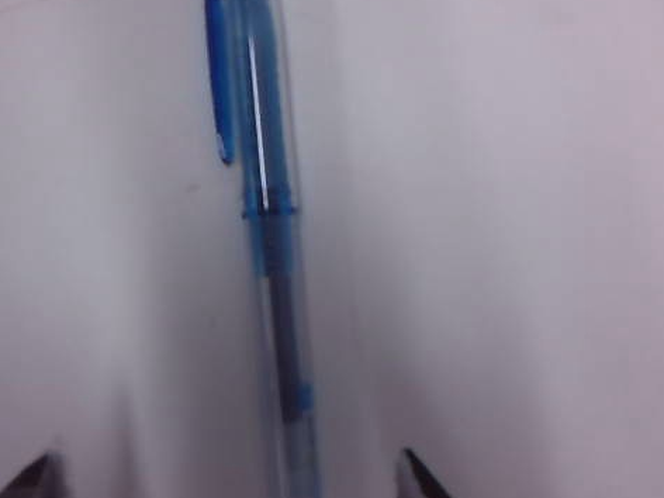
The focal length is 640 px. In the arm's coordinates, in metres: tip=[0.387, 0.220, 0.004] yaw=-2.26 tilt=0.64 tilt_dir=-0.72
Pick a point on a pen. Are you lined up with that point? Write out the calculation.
Pen: pixel (276, 301)
Where the gripper would land if lowered vertically: (234, 395)
Error right in the image ≈ 0.009 m
Error up in the image ≈ 0.020 m
Image right, in the arm's axes = (cos(yaw), sin(yaw)) = (cos(-2.26), sin(-2.26)) = (-0.636, -0.772)
Image up, in the arm's axes = (-sin(yaw), cos(yaw)) = (0.772, -0.636)
Move = error right × image right + error up × image up = 0.009 × (-0.636, -0.772) + 0.020 × (0.772, -0.636) = (0.010, -0.020) m
New position = tip + move = (0.387, 0.220) + (0.010, -0.020) = (0.397, 0.200) m
Length of the move = √(0.010² + (-0.020)²) = 0.022 m
Lined up (within 0.02 m)? 0.022 ≥ 0.02, so no
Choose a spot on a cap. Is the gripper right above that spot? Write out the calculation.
Cap: pixel (248, 62)
Where the gripper would land if lowered vertically: (234, 395)
Error right in the image ≈ 0.002 m
Error up in the image ≈ 0.073 m
Image right, in the arm's axes = (cos(yaw), sin(yaw)) = (cos(-2.26), sin(-2.26)) = (-0.636, -0.772)
Image up, in the arm's axes = (-sin(yaw), cos(yaw)) = (0.772, -0.636)
Move = error right × image right + error up × image up = 0.002 × (-0.636, -0.772) + 0.073 × (0.772, -0.636) = (0.055, -0.048) m
New position = tip + move = (0.387, 0.220) + (0.055, -0.048) = (0.442, 0.172) m
Length of the move = √(0.055² + (-0.048)²) = 0.073 m
Lined up (within 0.02 m)? 0.073 ≥ 0.02, so no
